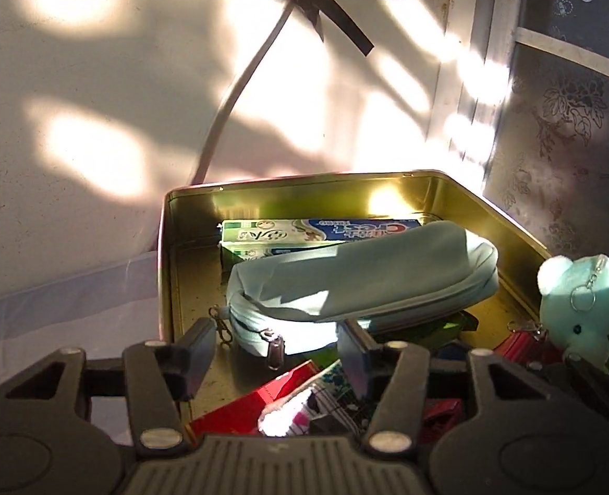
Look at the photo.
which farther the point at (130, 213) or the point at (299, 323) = point at (130, 213)
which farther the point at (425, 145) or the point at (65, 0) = point at (425, 145)
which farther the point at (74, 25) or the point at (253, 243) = point at (253, 243)
